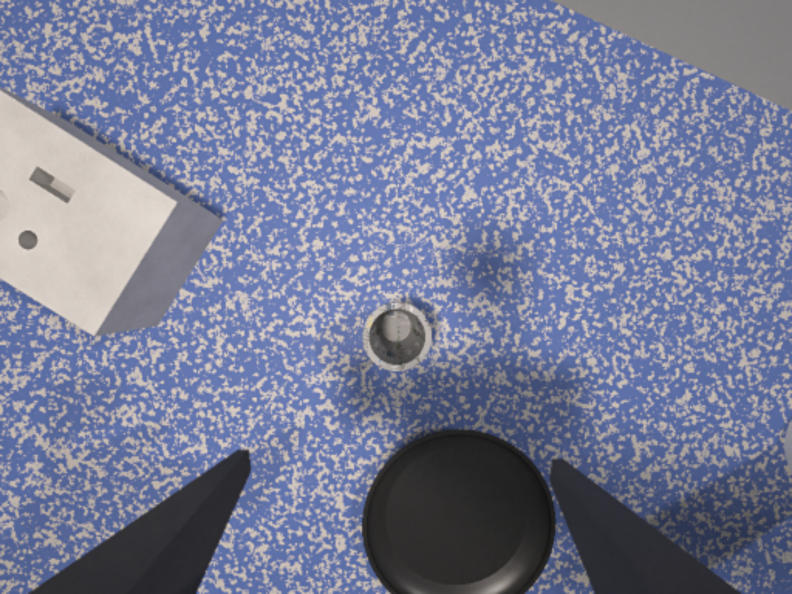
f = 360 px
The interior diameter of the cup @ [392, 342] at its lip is 4cm.
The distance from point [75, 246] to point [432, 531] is 35cm.
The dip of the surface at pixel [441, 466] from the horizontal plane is 0°.
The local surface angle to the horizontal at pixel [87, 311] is 0°.
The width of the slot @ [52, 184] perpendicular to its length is 1cm.
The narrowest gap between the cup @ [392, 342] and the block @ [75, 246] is 15cm.
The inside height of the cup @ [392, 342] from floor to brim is 6cm.
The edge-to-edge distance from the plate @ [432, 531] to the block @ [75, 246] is 23cm.
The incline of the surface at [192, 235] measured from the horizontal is 90°.
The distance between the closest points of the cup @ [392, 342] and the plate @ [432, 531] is 7cm.
